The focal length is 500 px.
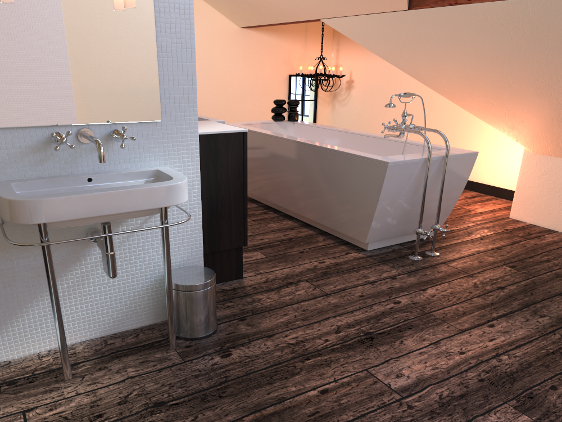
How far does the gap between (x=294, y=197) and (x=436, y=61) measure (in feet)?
5.03

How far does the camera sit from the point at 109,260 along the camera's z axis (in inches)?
71.8

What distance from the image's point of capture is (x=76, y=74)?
184 centimetres

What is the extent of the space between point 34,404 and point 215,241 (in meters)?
1.18

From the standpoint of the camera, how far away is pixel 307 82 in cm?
651

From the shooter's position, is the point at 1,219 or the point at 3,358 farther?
the point at 3,358

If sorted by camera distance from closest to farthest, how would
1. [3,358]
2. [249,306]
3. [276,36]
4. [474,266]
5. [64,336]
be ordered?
[64,336] → [3,358] → [249,306] → [474,266] → [276,36]

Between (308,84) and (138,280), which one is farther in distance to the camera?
(308,84)

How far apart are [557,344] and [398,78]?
4.04 meters

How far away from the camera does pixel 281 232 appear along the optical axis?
3.65m

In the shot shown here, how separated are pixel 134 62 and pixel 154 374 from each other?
1.23 meters

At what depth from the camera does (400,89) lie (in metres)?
5.69

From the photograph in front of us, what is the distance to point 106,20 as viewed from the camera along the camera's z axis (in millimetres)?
1854

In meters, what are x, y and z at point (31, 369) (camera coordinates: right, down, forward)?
(-1.00, 0.64, 1.97)

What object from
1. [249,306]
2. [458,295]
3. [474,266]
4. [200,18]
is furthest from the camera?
[200,18]

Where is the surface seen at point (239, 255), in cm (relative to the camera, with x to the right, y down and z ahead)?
(-24, 25, 280)

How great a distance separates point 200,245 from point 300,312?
23.8 inches

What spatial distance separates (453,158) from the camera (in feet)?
10.4

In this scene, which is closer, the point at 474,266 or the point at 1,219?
the point at 1,219

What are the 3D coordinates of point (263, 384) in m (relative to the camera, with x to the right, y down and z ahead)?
(-0.07, 0.68, 1.91)

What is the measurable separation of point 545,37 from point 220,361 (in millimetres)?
2715

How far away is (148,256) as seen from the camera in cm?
221

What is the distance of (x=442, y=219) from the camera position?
11.5 ft
